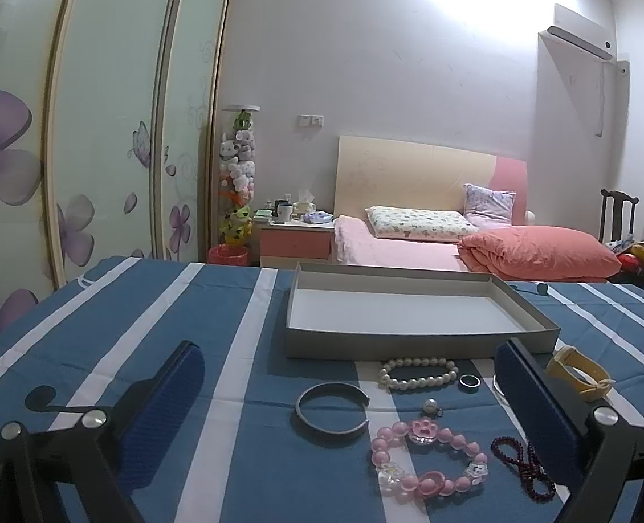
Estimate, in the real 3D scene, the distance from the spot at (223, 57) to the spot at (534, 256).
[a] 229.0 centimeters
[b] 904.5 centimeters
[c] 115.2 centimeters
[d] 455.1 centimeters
a
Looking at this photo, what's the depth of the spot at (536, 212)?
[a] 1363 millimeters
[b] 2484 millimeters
b
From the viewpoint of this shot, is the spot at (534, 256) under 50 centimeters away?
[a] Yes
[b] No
b
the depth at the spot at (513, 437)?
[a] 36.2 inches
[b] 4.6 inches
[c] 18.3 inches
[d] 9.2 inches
d
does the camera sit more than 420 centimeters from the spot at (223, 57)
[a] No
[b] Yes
a
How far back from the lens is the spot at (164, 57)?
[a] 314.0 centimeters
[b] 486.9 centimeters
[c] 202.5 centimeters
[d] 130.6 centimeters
d
